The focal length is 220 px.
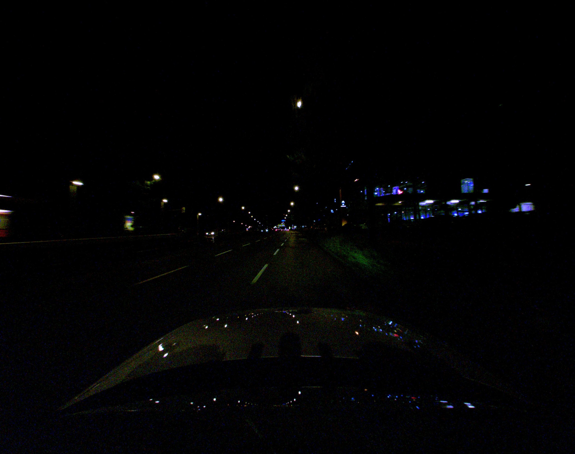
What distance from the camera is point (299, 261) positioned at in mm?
9357

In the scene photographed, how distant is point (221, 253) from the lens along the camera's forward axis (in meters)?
12.6

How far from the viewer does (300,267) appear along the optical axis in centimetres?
809

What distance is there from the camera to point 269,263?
9061 millimetres

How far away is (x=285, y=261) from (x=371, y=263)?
4.11 metres

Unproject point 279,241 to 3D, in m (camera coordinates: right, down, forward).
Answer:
(-1.19, 1.62, 21.82)

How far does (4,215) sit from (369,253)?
19508 mm

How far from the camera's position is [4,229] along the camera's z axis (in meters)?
12.1

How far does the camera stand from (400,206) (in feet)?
153

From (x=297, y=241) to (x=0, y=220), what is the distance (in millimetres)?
19532

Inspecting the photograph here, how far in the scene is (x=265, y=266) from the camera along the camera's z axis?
8362mm

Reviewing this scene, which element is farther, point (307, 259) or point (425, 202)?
point (425, 202)

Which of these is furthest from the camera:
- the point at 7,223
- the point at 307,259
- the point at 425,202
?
the point at 425,202

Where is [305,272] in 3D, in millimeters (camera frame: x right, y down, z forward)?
(455, 1531, 7115)

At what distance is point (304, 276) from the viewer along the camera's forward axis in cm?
658

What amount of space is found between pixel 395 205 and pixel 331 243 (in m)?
41.6

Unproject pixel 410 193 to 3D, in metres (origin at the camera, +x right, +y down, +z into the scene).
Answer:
(20.19, -5.45, 36.57)

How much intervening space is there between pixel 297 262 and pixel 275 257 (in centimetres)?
205

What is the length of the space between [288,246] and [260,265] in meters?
8.23

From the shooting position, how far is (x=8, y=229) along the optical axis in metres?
12.3

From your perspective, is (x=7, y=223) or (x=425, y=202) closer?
(x=7, y=223)

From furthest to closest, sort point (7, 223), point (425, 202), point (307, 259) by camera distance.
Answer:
point (425, 202)
point (7, 223)
point (307, 259)
